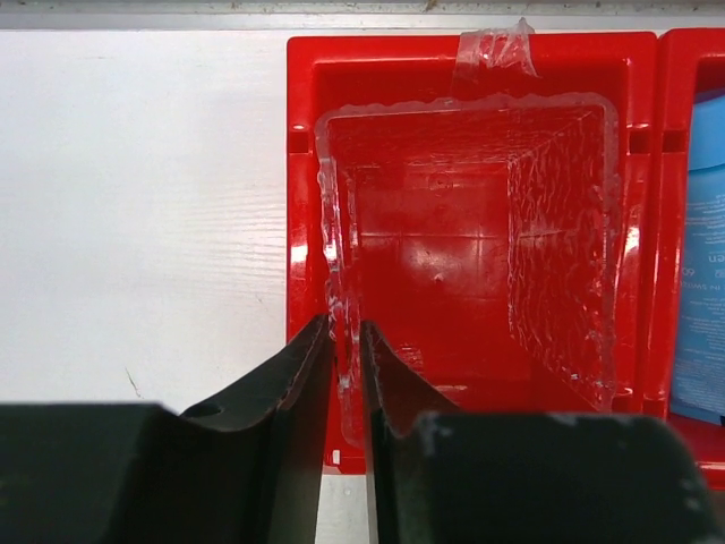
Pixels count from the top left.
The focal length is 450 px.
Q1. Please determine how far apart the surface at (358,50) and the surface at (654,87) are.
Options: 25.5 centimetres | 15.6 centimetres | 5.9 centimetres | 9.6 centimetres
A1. 9.6 centimetres

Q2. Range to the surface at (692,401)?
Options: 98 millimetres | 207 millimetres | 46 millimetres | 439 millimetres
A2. 207 millimetres

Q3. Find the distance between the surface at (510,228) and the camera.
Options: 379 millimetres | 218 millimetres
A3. 218 millimetres

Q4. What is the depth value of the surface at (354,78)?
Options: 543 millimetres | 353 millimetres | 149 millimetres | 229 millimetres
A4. 149 millimetres

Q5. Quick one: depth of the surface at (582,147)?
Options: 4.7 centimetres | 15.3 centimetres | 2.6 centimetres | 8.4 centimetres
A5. 15.3 centimetres

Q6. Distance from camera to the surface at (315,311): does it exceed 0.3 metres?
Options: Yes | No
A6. No

